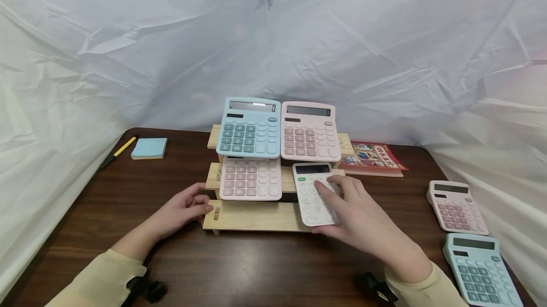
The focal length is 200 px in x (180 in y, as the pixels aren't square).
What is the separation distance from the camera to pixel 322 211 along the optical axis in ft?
1.230

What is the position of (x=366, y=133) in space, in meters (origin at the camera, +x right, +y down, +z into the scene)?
(0.295, -0.065, 0.623)

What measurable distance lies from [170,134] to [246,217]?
486 millimetres

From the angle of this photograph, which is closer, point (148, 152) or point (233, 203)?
point (233, 203)

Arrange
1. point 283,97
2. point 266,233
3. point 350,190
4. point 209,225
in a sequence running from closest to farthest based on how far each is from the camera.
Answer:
1. point 350,190
2. point 209,225
3. point 266,233
4. point 283,97

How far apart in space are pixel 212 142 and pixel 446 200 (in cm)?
61.5

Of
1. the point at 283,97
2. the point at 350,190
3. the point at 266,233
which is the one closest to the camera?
the point at 350,190

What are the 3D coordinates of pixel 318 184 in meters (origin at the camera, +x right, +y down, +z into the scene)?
(0.091, 0.073, 0.394)

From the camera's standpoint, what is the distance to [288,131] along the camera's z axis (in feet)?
1.317

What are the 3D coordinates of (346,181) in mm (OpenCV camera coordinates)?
(134, 59, 360)

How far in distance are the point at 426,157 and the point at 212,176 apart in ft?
2.276

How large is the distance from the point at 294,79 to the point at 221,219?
37.0 cm

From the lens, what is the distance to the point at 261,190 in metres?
0.380

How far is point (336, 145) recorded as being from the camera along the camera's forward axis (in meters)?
0.397

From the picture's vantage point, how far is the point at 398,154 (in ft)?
2.173

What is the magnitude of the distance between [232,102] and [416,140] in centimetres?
59.9

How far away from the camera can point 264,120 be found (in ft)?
1.342

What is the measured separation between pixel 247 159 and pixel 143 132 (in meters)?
0.445

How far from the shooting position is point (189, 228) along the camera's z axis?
1.421ft

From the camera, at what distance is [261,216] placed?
41.6cm

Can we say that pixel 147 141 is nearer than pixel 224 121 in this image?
No

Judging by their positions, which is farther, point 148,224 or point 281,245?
point 281,245

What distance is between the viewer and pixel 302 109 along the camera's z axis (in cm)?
42.9
